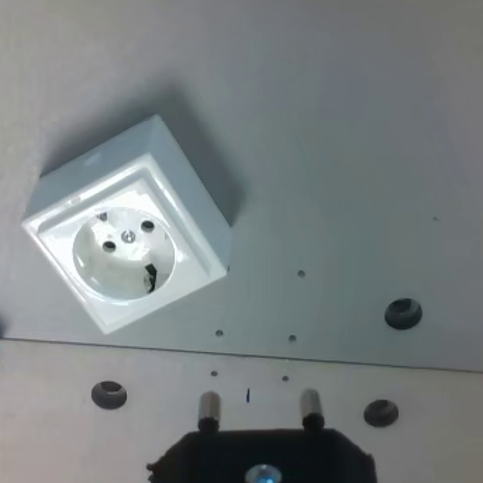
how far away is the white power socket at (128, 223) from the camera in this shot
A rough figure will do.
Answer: 35cm
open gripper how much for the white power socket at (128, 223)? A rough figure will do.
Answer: 7cm
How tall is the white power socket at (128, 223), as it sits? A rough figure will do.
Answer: 5cm
